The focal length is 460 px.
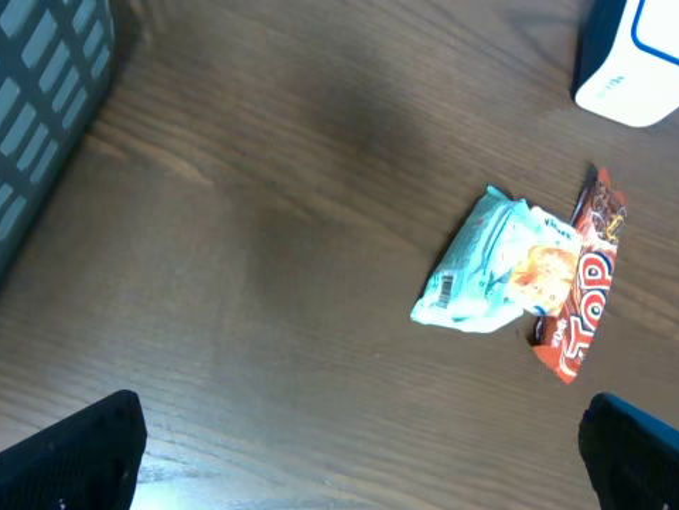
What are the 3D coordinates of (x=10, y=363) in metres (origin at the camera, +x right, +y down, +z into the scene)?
(-0.205, 0.067, 0.293)

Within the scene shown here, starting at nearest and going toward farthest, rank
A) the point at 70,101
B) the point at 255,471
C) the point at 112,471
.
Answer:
the point at 112,471 < the point at 70,101 < the point at 255,471

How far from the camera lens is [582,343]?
348 mm

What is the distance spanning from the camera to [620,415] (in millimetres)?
80

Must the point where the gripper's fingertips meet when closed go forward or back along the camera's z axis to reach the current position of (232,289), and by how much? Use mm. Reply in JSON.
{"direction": "forward", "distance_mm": 232}

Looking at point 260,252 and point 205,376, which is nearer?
point 205,376

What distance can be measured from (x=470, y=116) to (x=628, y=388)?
0.27m

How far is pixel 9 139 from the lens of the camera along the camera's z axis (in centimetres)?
22.2

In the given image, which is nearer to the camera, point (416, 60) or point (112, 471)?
point (112, 471)

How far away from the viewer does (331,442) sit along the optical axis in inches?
12.62

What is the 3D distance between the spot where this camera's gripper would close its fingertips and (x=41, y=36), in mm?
226

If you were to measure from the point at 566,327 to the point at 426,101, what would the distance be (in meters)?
0.22

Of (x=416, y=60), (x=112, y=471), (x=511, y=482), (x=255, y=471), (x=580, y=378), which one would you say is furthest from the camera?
(x=416, y=60)

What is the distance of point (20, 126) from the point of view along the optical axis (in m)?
0.23

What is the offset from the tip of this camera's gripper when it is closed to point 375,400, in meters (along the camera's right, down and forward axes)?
(0.023, 0.071, 0.237)

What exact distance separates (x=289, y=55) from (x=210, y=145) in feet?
0.33

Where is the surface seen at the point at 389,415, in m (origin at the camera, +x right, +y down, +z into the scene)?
(0.037, 0.116, 0.331)

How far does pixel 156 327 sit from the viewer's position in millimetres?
313

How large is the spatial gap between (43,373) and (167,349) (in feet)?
0.24

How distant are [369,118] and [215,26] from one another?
14.0 cm

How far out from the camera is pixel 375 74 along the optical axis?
38.3 centimetres

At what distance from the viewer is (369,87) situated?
0.38 m

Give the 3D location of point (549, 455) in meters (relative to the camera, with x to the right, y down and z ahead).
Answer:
(0.164, 0.156, 0.349)

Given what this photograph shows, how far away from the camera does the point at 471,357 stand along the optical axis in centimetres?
35.2

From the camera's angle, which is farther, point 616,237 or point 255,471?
point 616,237

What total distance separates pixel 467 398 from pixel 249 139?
257 mm

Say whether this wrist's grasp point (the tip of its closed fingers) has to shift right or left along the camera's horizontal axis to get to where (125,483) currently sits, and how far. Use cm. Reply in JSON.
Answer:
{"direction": "left", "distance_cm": 4.8}
